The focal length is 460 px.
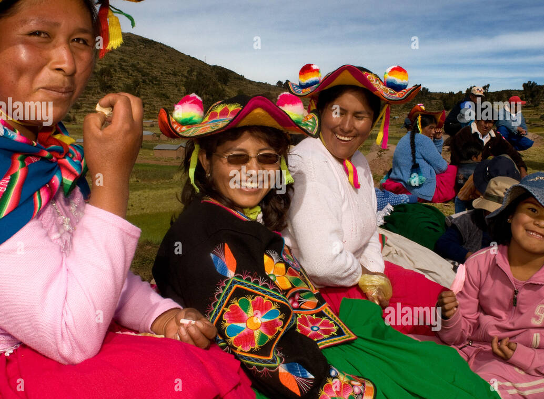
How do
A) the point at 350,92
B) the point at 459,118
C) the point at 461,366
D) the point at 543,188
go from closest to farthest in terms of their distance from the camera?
the point at 461,366 → the point at 543,188 → the point at 350,92 → the point at 459,118

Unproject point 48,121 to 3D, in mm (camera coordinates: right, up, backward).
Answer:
(-735, 257, -1493)

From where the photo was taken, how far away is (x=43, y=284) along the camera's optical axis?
1213 millimetres

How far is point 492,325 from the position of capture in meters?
2.99

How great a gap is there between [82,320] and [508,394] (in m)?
2.43

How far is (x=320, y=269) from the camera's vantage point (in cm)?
277

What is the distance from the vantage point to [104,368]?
53.0 inches

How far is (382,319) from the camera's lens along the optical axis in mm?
2737

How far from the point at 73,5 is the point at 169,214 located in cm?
424

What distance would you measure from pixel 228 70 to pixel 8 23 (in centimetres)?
2580

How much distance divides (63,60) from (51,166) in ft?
1.15

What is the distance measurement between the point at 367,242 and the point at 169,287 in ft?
5.74

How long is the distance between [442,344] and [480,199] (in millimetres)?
1911

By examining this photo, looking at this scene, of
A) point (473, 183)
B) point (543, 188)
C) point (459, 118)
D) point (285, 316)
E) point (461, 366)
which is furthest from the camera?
point (459, 118)

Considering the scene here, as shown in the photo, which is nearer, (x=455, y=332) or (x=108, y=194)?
(x=108, y=194)

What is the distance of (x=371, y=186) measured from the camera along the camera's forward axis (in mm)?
3708

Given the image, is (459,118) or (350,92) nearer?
(350,92)

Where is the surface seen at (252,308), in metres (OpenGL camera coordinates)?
(-0.08, -0.46, -1.94)

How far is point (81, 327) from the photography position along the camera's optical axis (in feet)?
4.15

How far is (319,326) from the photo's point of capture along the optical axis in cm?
231

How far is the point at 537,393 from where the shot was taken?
2.66 m

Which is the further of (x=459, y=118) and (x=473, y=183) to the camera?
(x=459, y=118)

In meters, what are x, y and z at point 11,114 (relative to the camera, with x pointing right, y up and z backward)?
(-0.83, 0.27, -1.45)
